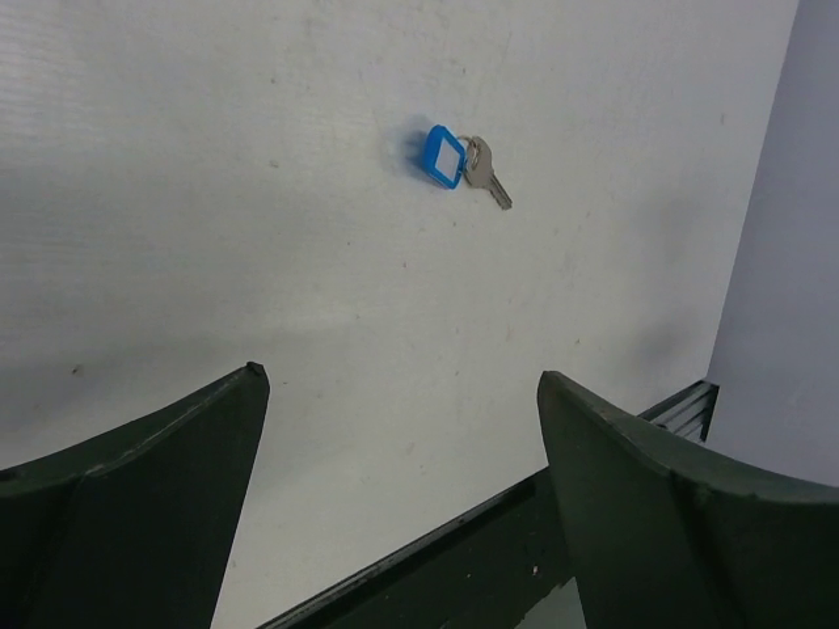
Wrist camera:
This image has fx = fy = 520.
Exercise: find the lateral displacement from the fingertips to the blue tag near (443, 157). 0.6 inches right
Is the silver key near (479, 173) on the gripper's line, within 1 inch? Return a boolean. false
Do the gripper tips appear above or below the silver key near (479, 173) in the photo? below
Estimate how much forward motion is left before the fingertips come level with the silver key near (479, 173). 6.1 inches
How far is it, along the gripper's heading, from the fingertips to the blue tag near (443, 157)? 5.2 inches
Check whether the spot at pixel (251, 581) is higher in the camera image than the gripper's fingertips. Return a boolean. false
